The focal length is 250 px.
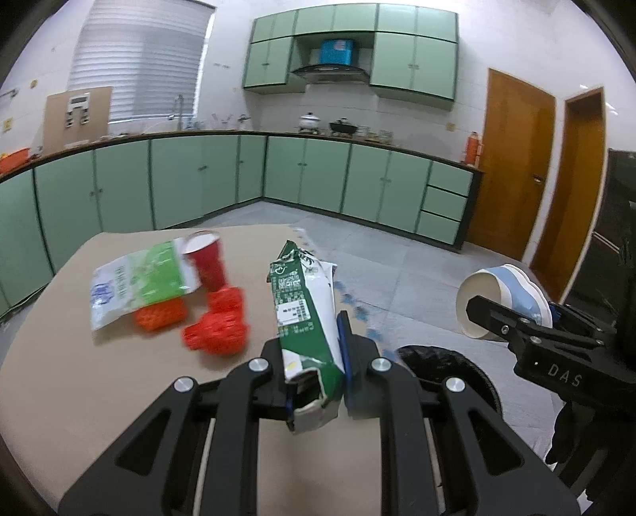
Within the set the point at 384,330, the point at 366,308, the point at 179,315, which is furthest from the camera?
the point at 366,308

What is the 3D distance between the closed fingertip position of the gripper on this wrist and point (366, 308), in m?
1.084

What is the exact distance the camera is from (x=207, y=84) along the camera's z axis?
1855 millimetres

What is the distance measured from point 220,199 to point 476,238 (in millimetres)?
2679

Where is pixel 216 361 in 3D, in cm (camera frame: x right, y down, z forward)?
(-10.9, 10.5, 22.3)

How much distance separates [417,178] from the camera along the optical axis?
1.891m

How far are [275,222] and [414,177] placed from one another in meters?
1.261

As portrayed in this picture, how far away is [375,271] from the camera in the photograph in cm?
151.1

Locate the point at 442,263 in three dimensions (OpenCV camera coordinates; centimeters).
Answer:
(94.7, 2.1, 174.9)

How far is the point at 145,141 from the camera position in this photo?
3.826 ft

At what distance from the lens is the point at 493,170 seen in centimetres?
198.9

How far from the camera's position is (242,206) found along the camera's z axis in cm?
237.4

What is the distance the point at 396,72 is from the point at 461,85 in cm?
81.4

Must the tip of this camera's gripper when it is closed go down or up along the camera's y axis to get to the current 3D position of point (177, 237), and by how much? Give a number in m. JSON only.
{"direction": "up", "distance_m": 0.087}

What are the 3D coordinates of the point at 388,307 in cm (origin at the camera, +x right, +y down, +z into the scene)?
(34.2, 23.5, 120.1)

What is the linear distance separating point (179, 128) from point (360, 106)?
189.1 cm

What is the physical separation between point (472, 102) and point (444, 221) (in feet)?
4.647

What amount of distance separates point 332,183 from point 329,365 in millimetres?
2296

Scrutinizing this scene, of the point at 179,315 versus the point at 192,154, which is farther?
the point at 192,154

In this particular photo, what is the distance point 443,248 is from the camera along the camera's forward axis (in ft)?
6.617

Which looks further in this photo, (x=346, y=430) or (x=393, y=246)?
(x=393, y=246)

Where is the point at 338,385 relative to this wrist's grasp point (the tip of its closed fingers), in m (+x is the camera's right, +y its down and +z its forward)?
(0.006, 0.010, -0.051)

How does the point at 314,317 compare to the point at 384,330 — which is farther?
the point at 384,330

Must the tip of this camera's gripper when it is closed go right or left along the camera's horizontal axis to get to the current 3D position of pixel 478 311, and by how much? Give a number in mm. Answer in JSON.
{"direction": "right", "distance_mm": 104}

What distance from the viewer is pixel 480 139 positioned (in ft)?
6.299

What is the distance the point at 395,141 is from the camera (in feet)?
7.607

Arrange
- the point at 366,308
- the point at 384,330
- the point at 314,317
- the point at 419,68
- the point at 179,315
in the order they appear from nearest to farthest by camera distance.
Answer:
the point at 314,317 → the point at 179,315 → the point at 384,330 → the point at 366,308 → the point at 419,68
